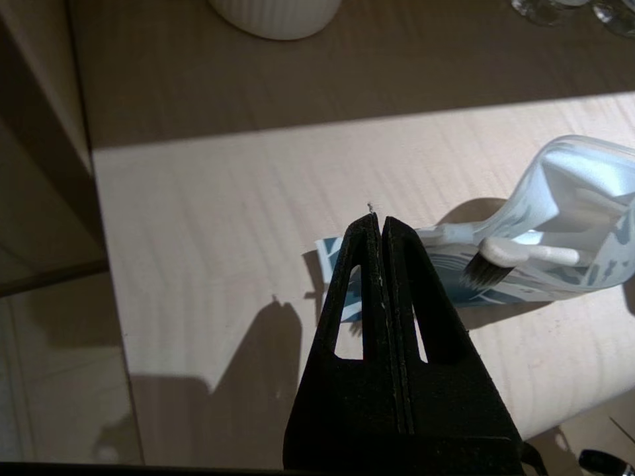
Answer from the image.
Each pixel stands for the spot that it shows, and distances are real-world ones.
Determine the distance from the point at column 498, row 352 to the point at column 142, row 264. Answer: Roughly 0.192 m
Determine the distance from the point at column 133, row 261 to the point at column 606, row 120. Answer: Roughly 0.338 m
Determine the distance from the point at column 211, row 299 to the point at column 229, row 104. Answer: Roughly 0.109 m
